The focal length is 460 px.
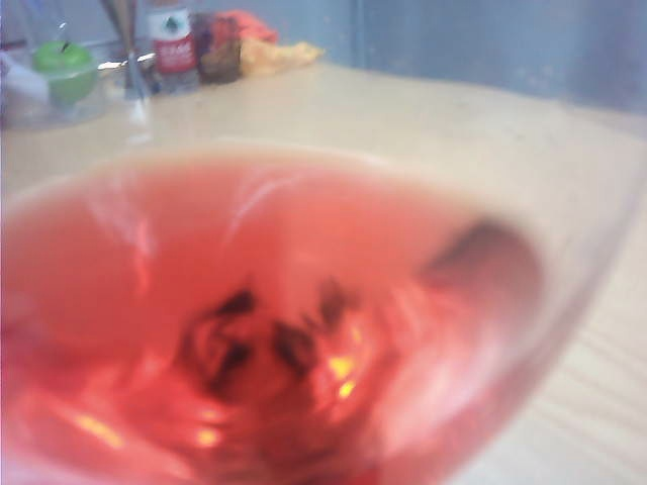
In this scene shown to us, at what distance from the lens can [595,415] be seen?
19.4 cm

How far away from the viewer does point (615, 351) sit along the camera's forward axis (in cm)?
22.3

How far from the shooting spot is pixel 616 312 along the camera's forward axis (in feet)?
0.805

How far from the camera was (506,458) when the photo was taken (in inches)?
7.12

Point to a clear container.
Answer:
[64,66]

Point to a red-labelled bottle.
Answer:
(173, 45)

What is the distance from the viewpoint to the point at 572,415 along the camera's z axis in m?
0.195
